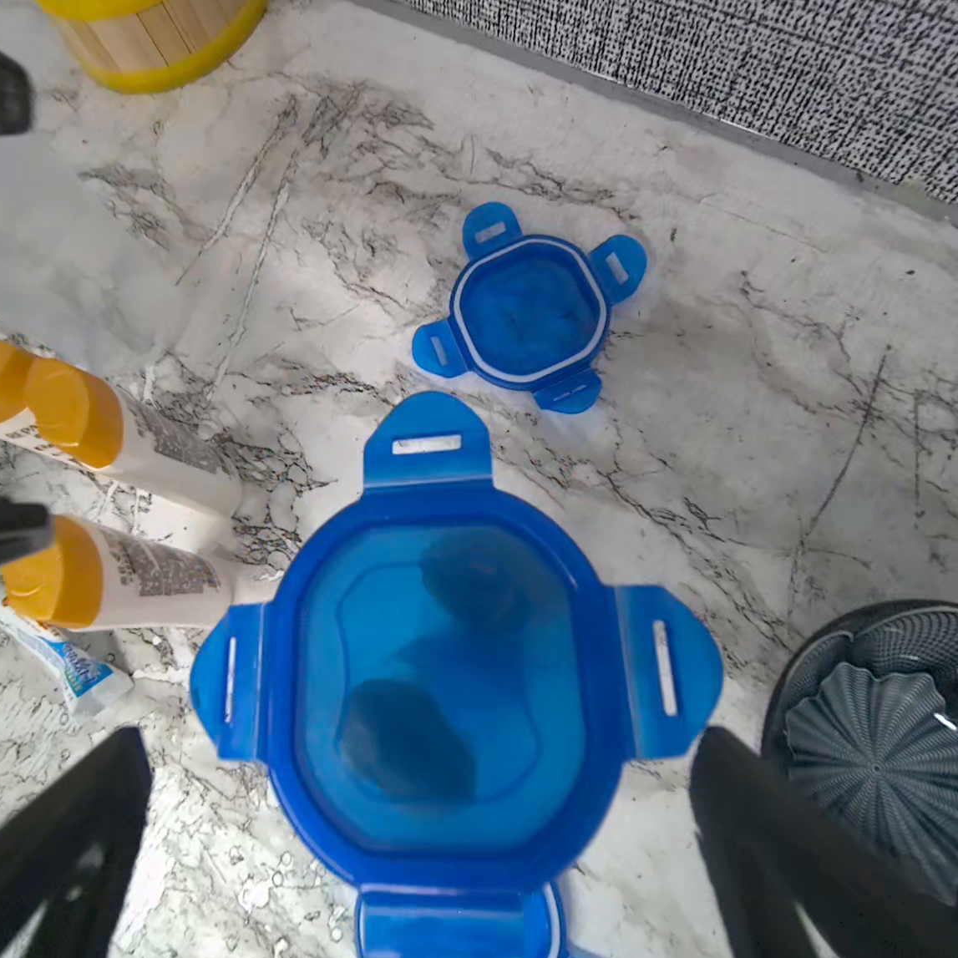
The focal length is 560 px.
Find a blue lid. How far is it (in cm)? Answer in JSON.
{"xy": [448, 681], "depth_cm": 13.3}
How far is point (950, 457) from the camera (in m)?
0.258
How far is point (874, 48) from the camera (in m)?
0.271
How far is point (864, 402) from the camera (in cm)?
27.1
